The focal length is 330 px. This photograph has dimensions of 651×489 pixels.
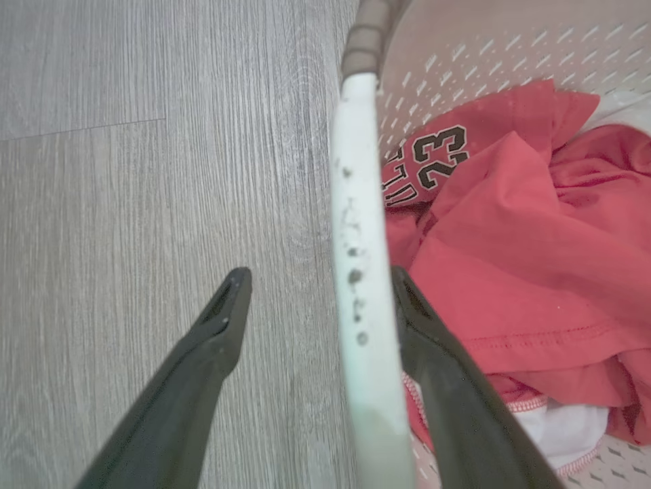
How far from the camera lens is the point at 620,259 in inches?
5.66

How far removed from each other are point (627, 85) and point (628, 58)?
0.76 inches

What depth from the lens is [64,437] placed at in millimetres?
221

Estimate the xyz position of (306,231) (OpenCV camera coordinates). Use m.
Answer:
(-0.014, -0.009, 0.236)

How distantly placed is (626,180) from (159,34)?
337 millimetres

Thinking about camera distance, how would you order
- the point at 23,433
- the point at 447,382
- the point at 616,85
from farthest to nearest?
the point at 23,433
the point at 616,85
the point at 447,382

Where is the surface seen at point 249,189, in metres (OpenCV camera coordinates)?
(-0.055, -0.041, 0.239)

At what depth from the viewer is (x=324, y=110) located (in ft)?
0.805

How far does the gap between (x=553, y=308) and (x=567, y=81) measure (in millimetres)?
125

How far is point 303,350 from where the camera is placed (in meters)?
0.228

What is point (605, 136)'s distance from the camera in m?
0.187

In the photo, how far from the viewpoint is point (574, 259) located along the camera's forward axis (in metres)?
0.150

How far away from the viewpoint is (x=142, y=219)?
0.774 feet

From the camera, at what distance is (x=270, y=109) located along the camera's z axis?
0.803ft

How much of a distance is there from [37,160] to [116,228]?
8.5 cm

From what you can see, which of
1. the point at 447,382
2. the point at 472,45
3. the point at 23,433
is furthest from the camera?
the point at 23,433

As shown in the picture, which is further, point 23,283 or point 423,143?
point 23,283

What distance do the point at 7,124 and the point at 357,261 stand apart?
12.73 inches

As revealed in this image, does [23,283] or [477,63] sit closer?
[477,63]

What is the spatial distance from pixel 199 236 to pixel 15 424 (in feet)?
0.593

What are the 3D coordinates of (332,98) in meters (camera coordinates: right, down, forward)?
(0.005, -0.111, 0.246)

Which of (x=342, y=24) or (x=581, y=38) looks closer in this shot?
(x=581, y=38)

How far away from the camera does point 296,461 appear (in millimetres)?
222
